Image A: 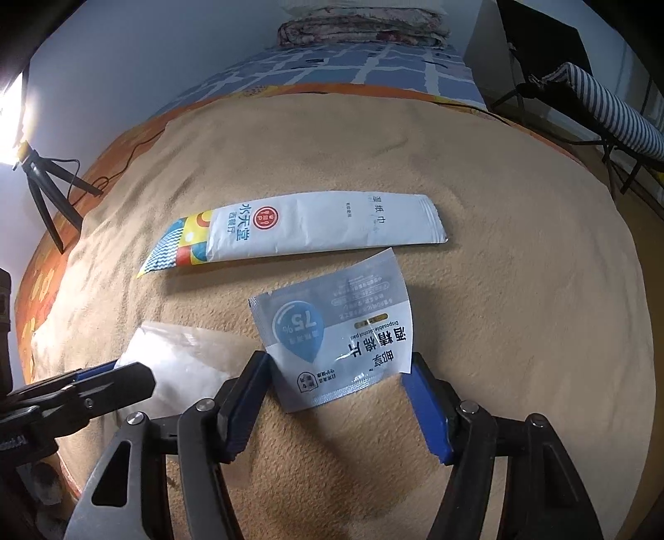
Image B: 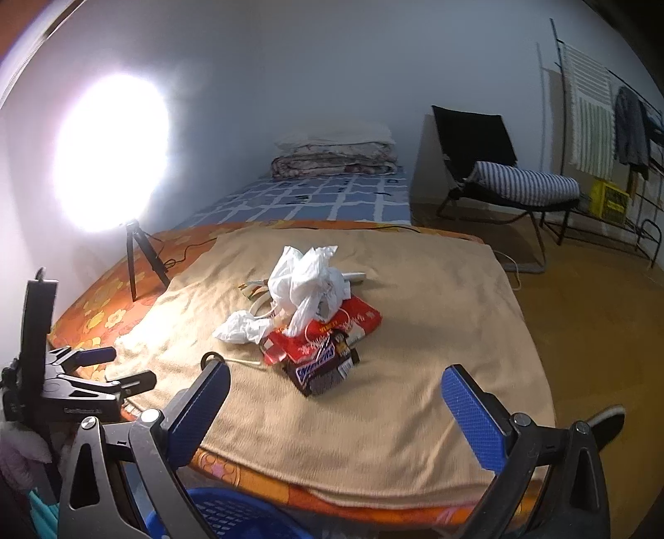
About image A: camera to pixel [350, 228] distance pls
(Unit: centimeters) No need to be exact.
14
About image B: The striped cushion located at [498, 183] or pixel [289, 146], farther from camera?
pixel [289, 146]
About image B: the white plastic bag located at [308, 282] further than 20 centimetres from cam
Yes.
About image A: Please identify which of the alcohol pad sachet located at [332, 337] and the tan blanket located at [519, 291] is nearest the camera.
alcohol pad sachet
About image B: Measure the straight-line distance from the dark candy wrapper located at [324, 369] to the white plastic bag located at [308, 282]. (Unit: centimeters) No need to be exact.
10
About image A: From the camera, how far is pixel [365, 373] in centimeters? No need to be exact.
11
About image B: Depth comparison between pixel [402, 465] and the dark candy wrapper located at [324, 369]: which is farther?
dark candy wrapper located at [324, 369]
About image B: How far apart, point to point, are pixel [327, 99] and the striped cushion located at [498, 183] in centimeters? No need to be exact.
137
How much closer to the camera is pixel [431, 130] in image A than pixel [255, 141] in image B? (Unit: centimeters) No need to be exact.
117
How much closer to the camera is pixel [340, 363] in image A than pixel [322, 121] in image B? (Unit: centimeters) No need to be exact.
125
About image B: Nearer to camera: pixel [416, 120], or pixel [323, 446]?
pixel [323, 446]
